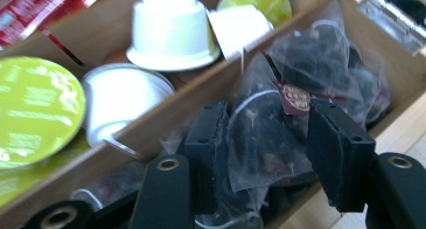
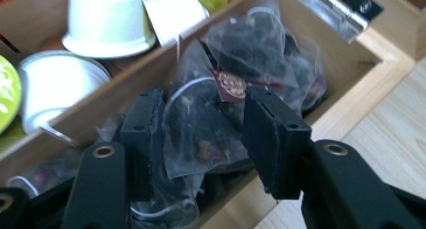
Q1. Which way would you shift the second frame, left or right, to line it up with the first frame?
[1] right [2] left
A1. 1

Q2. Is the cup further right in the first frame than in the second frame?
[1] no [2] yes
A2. 2

